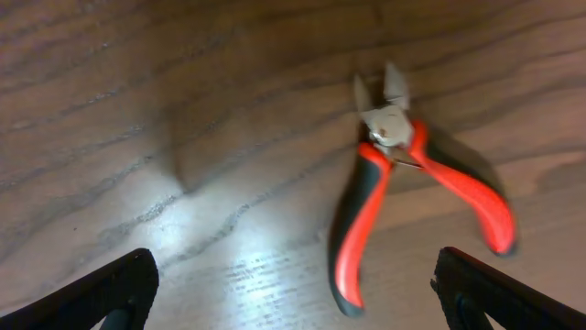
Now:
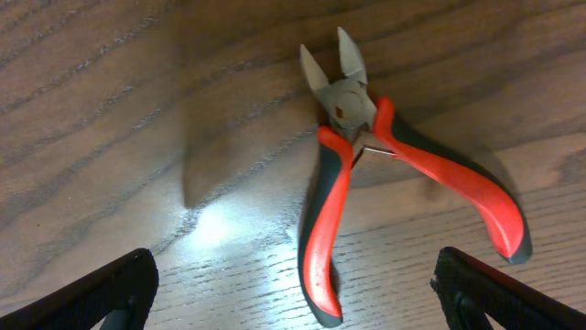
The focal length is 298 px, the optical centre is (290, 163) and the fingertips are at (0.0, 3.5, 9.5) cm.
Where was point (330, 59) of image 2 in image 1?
[372, 85]
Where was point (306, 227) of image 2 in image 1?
[338, 230]
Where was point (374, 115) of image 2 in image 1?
[410, 135]
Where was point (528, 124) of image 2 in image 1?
[521, 145]
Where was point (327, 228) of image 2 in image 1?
[361, 232]
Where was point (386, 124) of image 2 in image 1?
[421, 143]
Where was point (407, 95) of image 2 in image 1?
[430, 119]
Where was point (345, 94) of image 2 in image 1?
[388, 117]
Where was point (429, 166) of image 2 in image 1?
[450, 178]
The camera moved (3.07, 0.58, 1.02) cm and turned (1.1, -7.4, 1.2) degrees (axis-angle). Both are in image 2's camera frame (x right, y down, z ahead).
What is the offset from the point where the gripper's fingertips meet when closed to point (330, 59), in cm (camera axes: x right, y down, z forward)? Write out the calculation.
In image 1: (372, 85)
Lens distortion: small
Without the rotation = (372, 85) rotated by (-1.1, 7.4, -1.2) degrees = (413, 86)
Disparity in x = 413 − 330 = 83 px
Pixels from centre = 413 − 290 = 123 px
Depth = (focal length × move right − pixels from centre × move ahead) / disparity = (298 × 3.07 − 123 × 1.02) / 83 = (914.86 − 125.46) / 83 = 789.4 / 83 = 9.5 cm
Right of the camera = (x − centre x) × depth / focal length = (330 − 290) × 9.5 / 298 = 1.3 cm
Down from the camera = (y − centre y) × depth / focal length = (59 − 163) × 9.5 / 298 = -3.3 cm
From the fingertips = (right, down, depth) − fingertips = (1.3, -3.3, 9.5) − (0.0, 3.5, 9.5) = (1.3, -6.8, 0.0) cm
Between the fingers? no
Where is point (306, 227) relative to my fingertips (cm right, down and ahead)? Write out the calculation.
In image 1: (338, 230)
Lens distortion: small
Without the rotation = (338, 230) rotated by (-1.1, 7.4, -1.2) degrees = (380, 237)
Disparity in x = 380 − 306 = 74 px
Pixels from centre = 380 − 290 = 90 px
Depth = (focal length × move right − pixels from centre × move ahead) / disparity = (298 × 3.07 − 90 × 1.02) / 74 = (914.86 − 91.8) / 74 = 823.06 / 74 = 11.1 cm
Right of the camera = (x − centre x) × depth / focal length = (306 − 290) × 11.1 / 298 = 0.6 cm
Down from the camera = (y − centre y) × depth / focal length = (227 − 163) × 11.1 / 298 = 2.4 cm
From the fingertips = (right, down, depth) − fingertips = (0.6, 2.4, 11.1) − (0.0, 3.5, 9.5) = (0.6, -1.1, 1.6) cm
Between the fingers? no
